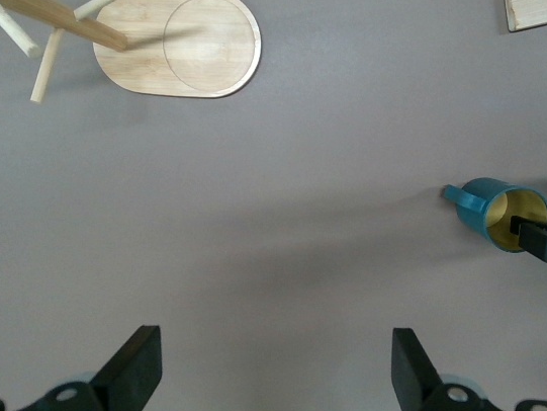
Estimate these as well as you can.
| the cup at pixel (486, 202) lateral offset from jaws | 9.0 inches right |
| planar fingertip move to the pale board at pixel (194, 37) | 5.1 inches left / 8.8 inches up |
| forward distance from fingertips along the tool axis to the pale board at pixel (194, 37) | 14.3 inches |
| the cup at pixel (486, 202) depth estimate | 18.2 inches |
